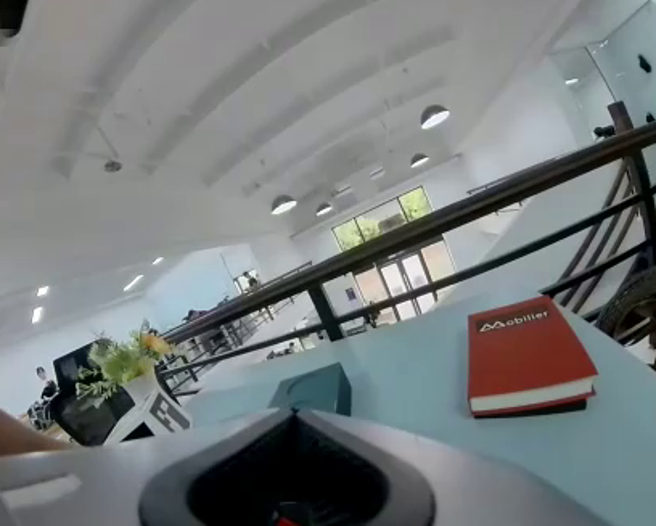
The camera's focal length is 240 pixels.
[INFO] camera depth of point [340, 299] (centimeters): 699
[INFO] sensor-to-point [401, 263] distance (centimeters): 760
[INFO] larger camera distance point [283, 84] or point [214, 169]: point [214, 169]
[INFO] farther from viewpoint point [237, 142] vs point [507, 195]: point [237, 142]
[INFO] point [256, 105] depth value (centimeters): 352
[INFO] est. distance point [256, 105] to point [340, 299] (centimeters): 524
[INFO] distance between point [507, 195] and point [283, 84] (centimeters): 392
